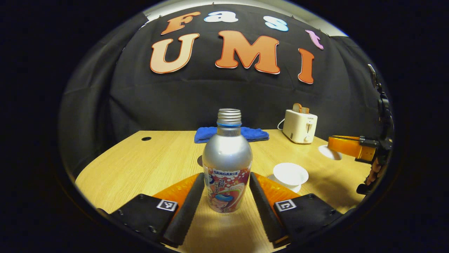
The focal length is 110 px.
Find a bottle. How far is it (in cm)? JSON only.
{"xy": [227, 160], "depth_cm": 10.8}
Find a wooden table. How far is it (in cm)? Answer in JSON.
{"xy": [154, 158], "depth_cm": 30.1}
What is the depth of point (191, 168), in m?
0.277
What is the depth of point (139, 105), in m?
0.485
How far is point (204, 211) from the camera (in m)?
0.147
